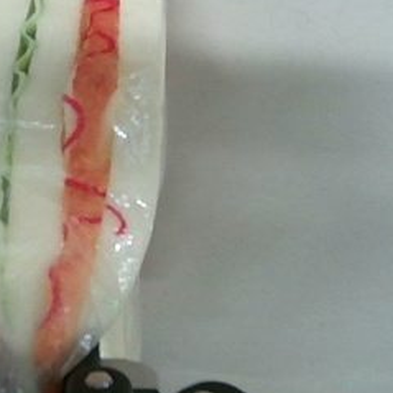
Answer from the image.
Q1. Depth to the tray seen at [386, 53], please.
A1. around 22.7 cm

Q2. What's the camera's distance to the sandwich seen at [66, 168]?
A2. around 13.5 cm

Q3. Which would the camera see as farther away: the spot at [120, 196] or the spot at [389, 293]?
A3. the spot at [389, 293]

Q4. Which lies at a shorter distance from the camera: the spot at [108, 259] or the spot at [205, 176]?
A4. the spot at [108, 259]

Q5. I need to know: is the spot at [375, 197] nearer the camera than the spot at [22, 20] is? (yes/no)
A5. no

